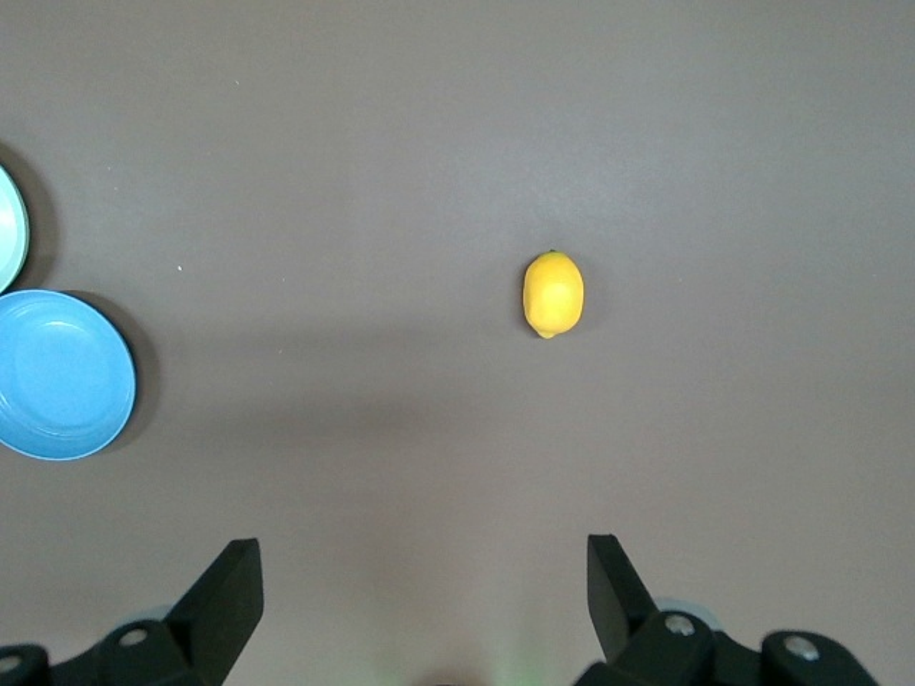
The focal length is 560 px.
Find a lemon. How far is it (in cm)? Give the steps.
Position in the image: (554, 285)
Edges: (553, 250), (553, 336)
Size in pixels = 336 - 250 = 86 px
Real size ~ 8.7 cm
Depth = focal length * real size / size in pixels = 560 * 8.7 / 86 = 56.7 cm
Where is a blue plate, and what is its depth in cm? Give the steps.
Position in the image: (67, 379)
Edges: (67, 296), (67, 459)
Size in pixels = 459 - 296 = 163 px
Real size ~ 18.8 cm
Depth = focal length * real size / size in pixels = 560 * 18.8 / 163 = 64.6 cm
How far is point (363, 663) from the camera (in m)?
0.701
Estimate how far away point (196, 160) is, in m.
0.592
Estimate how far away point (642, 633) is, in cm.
10.3
